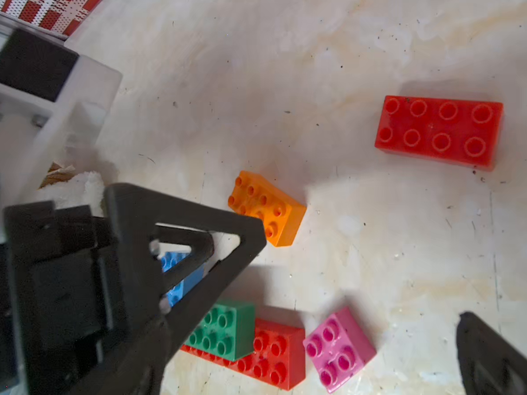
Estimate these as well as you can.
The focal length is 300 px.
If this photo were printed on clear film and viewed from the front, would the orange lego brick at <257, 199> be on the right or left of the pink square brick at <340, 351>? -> left
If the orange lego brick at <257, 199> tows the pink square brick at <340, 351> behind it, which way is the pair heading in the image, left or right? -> left
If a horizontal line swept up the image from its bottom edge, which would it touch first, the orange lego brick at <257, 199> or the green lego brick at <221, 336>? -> the green lego brick
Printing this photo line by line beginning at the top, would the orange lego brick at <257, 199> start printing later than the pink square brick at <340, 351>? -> no
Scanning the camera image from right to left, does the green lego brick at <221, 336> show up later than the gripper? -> yes
